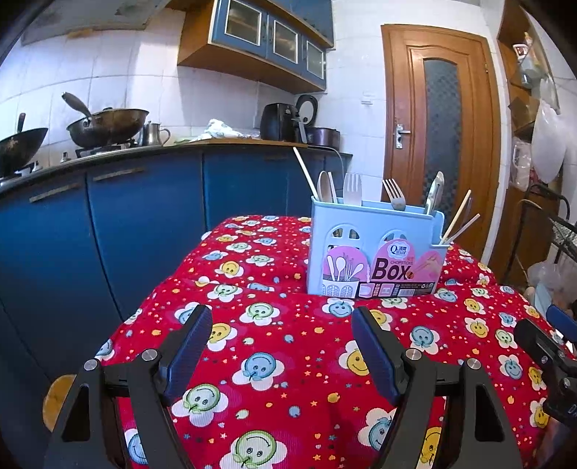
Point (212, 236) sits 41.6 cm from the camera.
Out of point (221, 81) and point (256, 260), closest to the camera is point (256, 260).
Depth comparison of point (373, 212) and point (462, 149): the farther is point (462, 149).
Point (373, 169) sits 153.2 cm from the camera.
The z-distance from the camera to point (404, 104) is 123.0 cm.
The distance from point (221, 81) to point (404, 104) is 121.3 cm.
